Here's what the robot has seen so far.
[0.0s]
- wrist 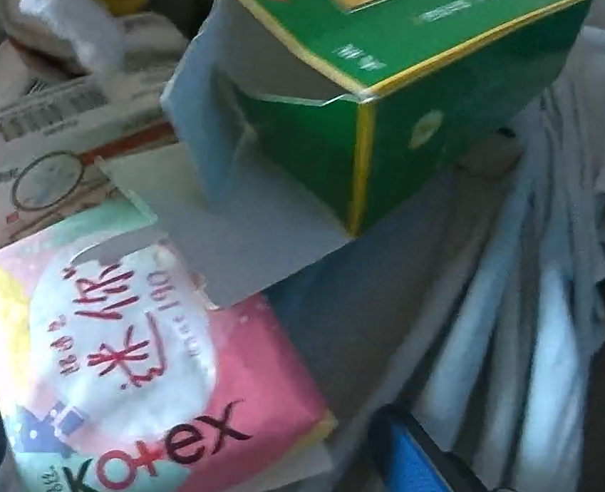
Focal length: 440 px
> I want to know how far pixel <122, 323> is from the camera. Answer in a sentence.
Pixel <122, 323> is at a depth of 8.8 centimeters.
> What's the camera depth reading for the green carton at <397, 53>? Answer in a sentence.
The distance from the camera to the green carton at <397, 53> is 9.1 centimeters.
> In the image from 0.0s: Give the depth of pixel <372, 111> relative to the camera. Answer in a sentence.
From where the picture was taken, pixel <372, 111> is about 8.7 centimeters away.
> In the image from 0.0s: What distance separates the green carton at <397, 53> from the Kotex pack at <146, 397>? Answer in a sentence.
Measured point to point, the green carton at <397, 53> and the Kotex pack at <146, 397> are 9.1 centimeters apart.
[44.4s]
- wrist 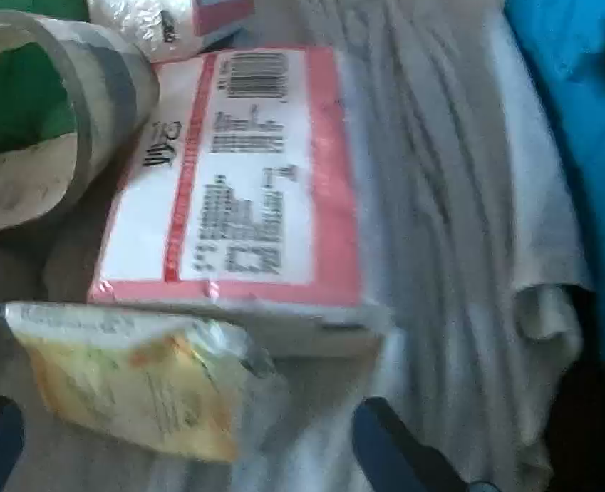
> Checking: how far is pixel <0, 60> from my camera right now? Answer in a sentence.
In camera coordinates, pixel <0, 60> has a depth of 12.6 centimeters.
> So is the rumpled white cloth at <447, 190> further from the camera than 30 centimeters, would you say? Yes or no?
No.
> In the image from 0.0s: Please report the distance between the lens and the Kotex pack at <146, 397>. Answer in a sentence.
As far as I can tell, the Kotex pack at <146, 397> is 8.1 centimeters from the camera.
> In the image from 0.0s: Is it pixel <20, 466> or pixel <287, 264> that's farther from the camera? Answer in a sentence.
Comparing pixel <20, 466> with pixel <287, 264>, the object at greater depth is pixel <287, 264>.
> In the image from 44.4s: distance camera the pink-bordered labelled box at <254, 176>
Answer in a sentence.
In camera coordinates, the pink-bordered labelled box at <254, 176> has a depth of 13.0 centimeters.
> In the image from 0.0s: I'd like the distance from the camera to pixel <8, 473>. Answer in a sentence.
The scene depth at pixel <8, 473> is 9.0 centimeters.
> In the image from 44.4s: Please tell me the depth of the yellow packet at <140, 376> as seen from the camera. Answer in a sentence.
The scene depth at the yellow packet at <140, 376> is 11.2 centimeters.
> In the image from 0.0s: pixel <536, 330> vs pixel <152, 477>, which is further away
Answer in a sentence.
Given pixel <536, 330> and pixel <152, 477>, the farther one from the lens is pixel <536, 330>.
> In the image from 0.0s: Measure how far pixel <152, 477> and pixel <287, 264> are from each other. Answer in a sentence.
The Euclidean distance from pixel <152, 477> to pixel <287, 264> measures 5.8 centimeters.
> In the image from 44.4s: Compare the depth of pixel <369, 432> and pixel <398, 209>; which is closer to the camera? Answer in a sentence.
Looking at pixel <369, 432> and pixel <398, 209>, what sits nearer the lens is pixel <369, 432>.
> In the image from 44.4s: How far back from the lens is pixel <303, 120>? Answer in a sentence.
The distance between the lens and pixel <303, 120> is 14.4 centimeters.
